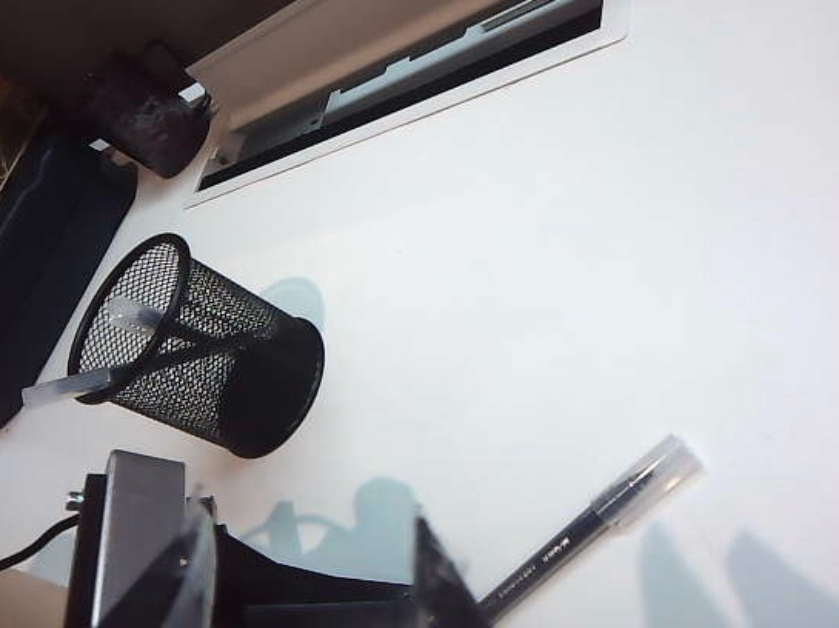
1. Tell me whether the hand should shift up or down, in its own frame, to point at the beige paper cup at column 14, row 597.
down
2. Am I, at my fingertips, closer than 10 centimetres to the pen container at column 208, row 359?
no
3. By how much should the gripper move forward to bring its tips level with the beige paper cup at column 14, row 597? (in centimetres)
16.7
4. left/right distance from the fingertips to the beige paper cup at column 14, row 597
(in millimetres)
left by 194
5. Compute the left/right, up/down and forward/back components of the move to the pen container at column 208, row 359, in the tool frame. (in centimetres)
left by 7.5, down by 13.7 and forward by 19.8
